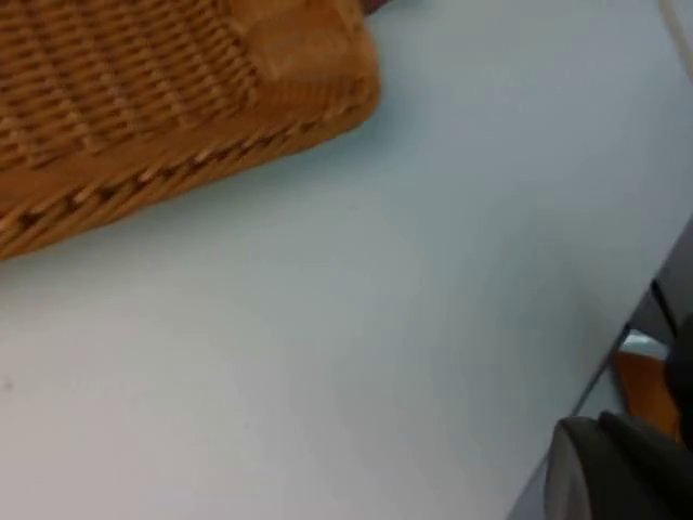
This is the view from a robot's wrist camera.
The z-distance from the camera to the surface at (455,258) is 410 millimetres.
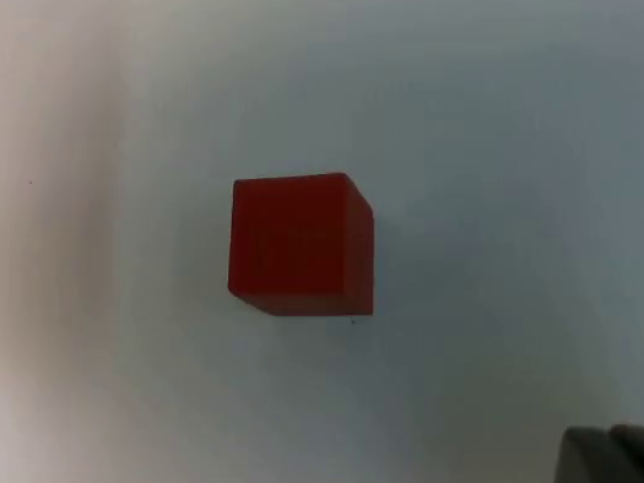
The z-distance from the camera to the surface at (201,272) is 370 millimetres.
